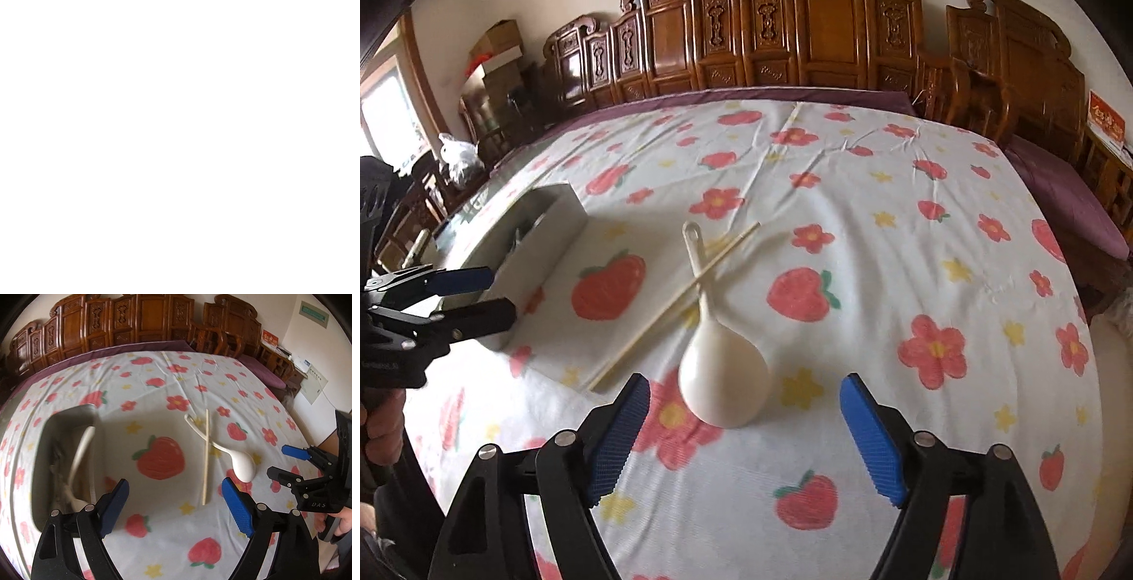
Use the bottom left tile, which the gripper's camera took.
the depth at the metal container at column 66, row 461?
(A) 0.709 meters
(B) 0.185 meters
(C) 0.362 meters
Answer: B
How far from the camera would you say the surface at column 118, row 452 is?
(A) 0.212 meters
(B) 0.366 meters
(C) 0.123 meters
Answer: A
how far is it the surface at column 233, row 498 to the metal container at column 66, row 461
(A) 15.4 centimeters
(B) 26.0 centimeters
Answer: B
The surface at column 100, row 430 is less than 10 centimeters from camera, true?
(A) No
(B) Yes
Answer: A
